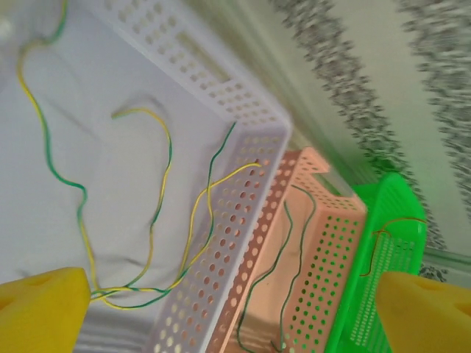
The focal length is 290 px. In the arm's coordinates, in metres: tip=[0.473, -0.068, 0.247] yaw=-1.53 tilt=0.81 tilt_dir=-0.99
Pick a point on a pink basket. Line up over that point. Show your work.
Pink basket: at (334, 229)
Going straight down, the gripper lands at: (66, 202)
Error right in the picture ≈ 0.397 m
Error up in the picture ≈ -0.080 m
Picture right, in the arm's axes = (cos(yaw), sin(yaw)) = (cos(-1.53), sin(-1.53)) = (0.041, -0.999)
Picture up, in the arm's axes = (-sin(yaw), cos(yaw)) = (0.999, 0.041)
Move = error right * picture right + error up * picture up = 0.397 * (0.041, -0.999) + (-0.080) * (0.999, 0.041) = (-0.064, -0.400) m
Goal = tip + move = (0.473, -0.068) + (-0.064, -0.400) = (0.409, -0.468) m
Length of the move = sqrt((-0.064)^2 + (-0.400)^2) = 0.405 m
Lined up already (within 0.02 m)? 0.405 >= 0.02, so no
